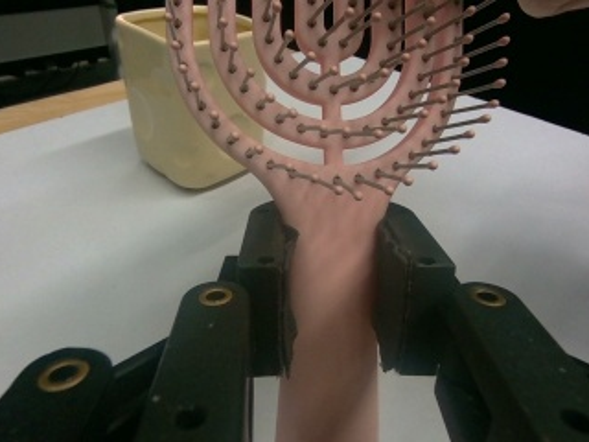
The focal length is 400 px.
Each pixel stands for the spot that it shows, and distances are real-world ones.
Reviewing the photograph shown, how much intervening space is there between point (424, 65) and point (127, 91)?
25.3 centimetres

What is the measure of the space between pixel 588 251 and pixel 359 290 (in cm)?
28.3

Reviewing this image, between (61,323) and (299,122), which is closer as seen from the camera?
(299,122)

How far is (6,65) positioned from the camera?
1502mm

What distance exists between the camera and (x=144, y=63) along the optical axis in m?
0.25

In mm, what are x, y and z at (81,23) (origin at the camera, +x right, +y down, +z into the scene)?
(-845, -787, 1568)

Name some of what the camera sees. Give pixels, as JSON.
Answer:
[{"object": "cup", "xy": [179, 111]}]

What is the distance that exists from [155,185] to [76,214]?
0.198 ft

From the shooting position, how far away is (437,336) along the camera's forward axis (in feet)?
0.26

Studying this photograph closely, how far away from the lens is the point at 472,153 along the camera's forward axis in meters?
0.39

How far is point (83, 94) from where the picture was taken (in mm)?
462

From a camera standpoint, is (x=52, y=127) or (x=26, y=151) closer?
(x=26, y=151)

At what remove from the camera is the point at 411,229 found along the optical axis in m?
0.09

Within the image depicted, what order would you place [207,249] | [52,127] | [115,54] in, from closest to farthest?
[207,249] → [52,127] → [115,54]

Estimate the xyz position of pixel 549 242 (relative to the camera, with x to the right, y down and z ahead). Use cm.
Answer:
(19.0, 1.6, 29.8)

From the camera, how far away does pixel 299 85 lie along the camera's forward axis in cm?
8.5

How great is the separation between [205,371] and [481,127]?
46.0cm

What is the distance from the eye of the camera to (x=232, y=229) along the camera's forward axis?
0.910 feet
